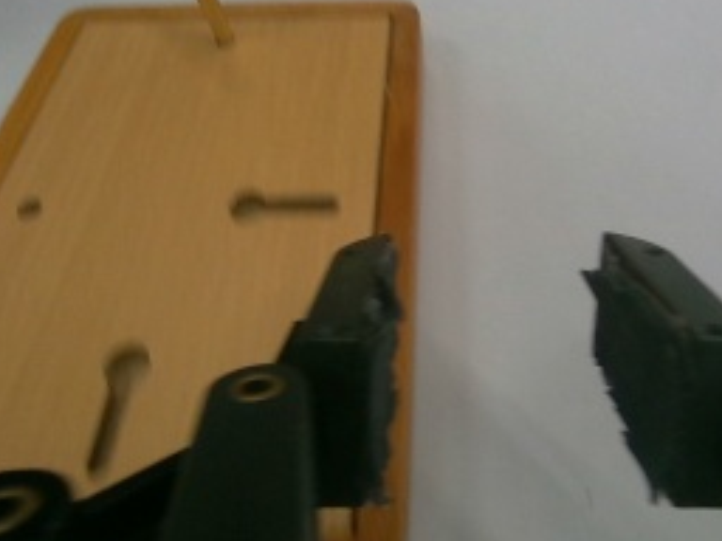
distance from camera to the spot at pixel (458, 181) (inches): 7.3
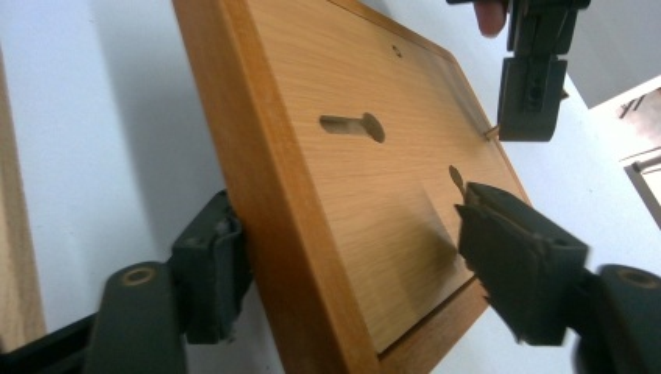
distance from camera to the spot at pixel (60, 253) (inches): 3.4
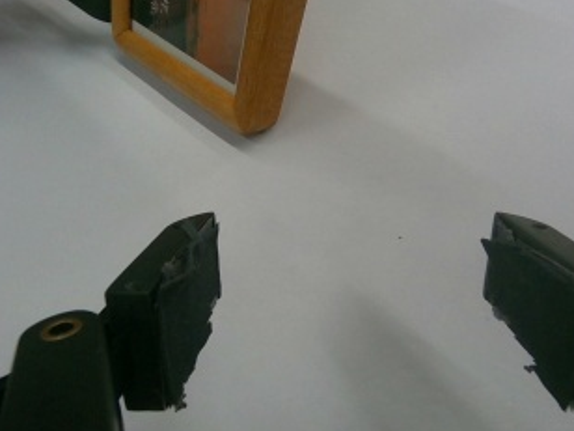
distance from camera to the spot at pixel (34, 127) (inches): 8.6
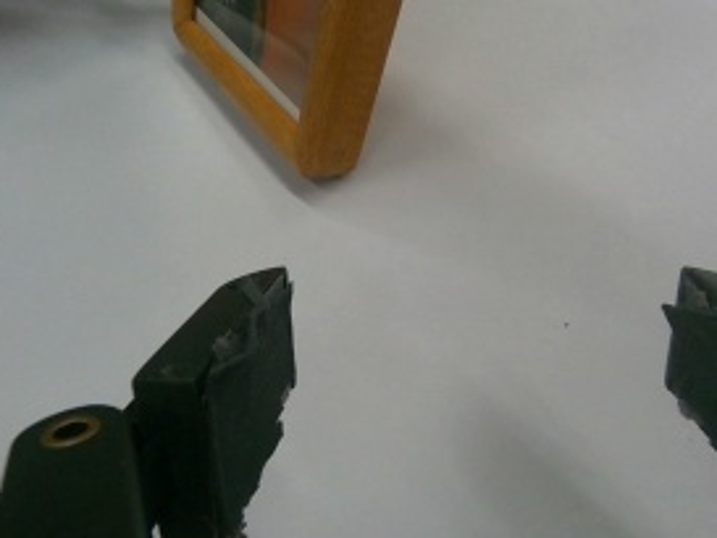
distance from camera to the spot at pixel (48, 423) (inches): 2.8
